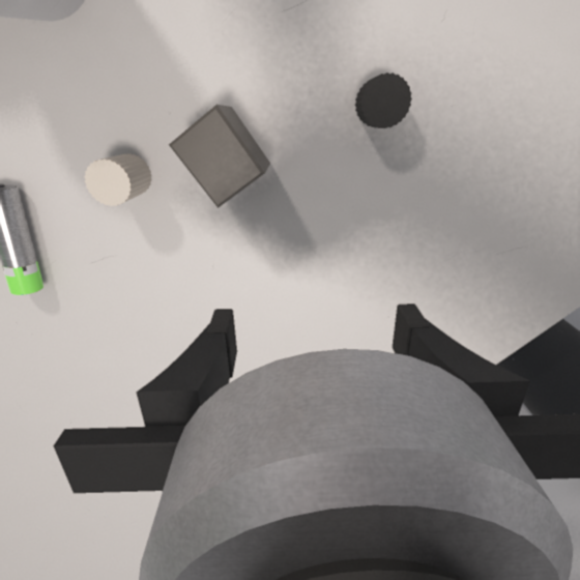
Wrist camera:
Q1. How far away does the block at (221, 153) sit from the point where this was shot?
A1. 6.7 inches

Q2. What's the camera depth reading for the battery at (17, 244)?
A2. 8.8 inches

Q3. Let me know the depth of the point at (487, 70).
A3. 7.7 inches

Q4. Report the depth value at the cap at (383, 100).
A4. 7.2 inches

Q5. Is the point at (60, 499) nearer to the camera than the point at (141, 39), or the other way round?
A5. The point at (141, 39)

